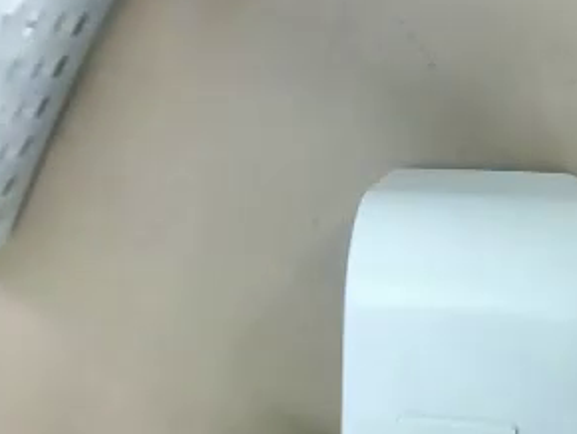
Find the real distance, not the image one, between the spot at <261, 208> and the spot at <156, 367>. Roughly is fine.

~0.06 m

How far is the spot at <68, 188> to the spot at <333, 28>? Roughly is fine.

~0.09 m

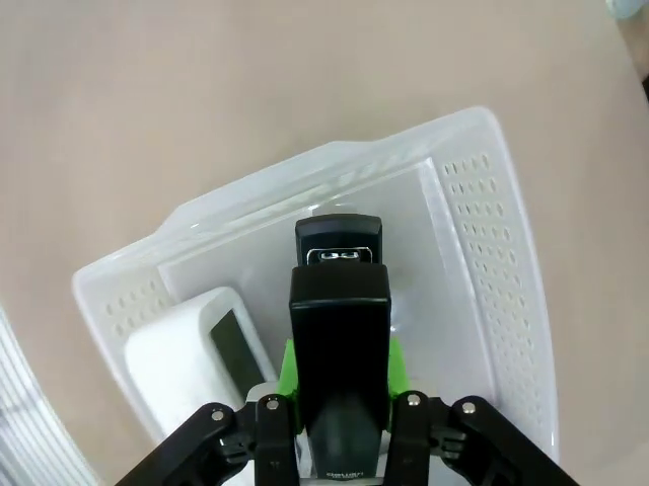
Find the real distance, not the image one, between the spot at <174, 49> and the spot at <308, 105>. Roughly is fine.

~0.10 m

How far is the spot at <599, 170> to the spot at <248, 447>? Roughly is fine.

~0.29 m

